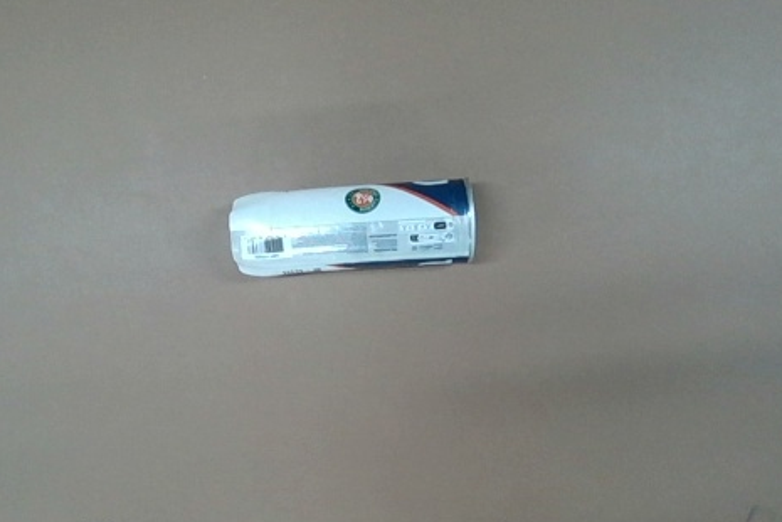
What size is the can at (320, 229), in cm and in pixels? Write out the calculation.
Actual size: about 20.8 cm
Opposite edges: (231, 235), (475, 220)
Apparent size = sqrt((475 - 231)^2 + (235 - 220)^2) = 244 px
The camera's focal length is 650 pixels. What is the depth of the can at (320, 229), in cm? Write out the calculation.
Depth = focal length * actual size / apparent size = 650 * 20.8 / 244 = 55.4 cm
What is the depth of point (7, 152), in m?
0.633
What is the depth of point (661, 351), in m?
0.624
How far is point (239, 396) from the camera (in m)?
0.648
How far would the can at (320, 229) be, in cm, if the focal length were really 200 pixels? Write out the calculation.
Depth = focal length * actual size / apparent size = 200 * 20.8 / 244 = 17.0 cm
